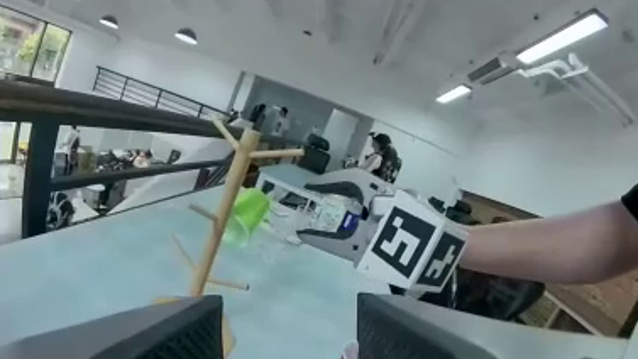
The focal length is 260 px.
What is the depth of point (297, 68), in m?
5.628
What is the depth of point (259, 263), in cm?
68.2
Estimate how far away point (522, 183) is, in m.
3.538
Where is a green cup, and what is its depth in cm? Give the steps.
Location: (253, 204)
Opposite edges: (232, 245), (259, 190)
Apparent size = √((259 − 232)² + (245 − 190)²) = 61 px
Real size ≈ 9.4 cm
Depth = focal length × real size / apparent size = 260 × 9.4 / 61 = 40.1 cm
